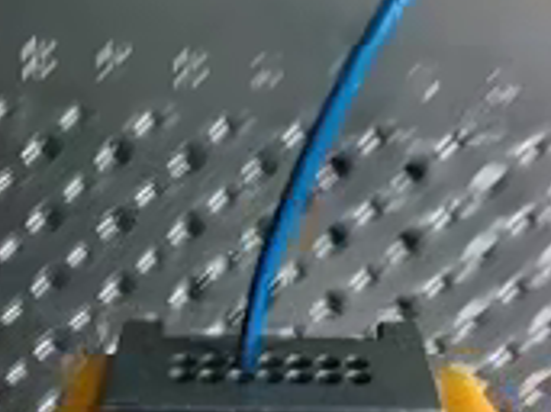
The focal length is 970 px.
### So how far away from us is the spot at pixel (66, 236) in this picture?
0.270m

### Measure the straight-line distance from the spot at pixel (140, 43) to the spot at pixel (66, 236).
0.059m

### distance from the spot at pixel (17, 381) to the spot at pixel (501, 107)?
0.160m

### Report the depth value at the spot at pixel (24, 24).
0.251m

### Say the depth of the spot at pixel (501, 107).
0.248m

